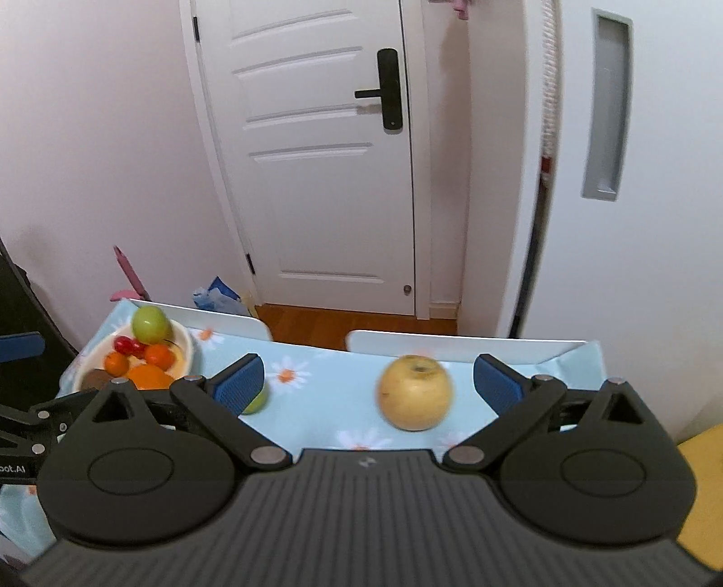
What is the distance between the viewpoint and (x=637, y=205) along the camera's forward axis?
0.28 m

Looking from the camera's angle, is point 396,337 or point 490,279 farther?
point 490,279

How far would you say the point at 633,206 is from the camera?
280 millimetres

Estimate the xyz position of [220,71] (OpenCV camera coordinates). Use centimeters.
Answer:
(-54.9, -78.0, 101.8)

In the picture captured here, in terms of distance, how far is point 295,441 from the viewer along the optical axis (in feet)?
0.98

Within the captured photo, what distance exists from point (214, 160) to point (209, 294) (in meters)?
0.59

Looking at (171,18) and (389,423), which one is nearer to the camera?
(389,423)

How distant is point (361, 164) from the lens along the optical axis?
3.766 ft

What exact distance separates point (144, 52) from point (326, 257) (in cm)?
111.7

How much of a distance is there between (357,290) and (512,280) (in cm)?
115.3

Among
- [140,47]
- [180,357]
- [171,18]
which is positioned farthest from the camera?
[171,18]

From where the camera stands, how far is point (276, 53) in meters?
0.95

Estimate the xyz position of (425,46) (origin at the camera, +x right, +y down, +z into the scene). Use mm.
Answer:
(186, -715, 856)

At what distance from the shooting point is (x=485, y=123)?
0.57 meters

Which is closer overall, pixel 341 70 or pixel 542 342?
pixel 542 342

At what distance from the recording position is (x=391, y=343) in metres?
0.37

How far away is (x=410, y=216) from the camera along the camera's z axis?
1.23 meters

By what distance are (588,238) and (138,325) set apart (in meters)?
0.56

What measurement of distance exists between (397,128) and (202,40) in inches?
33.31

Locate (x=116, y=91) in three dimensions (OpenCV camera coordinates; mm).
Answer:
(-780, -581, 717)

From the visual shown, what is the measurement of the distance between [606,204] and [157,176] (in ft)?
4.08

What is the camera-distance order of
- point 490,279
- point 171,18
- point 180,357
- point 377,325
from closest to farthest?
1. point 180,357
2. point 490,279
3. point 171,18
4. point 377,325

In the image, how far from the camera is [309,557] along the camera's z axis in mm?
33
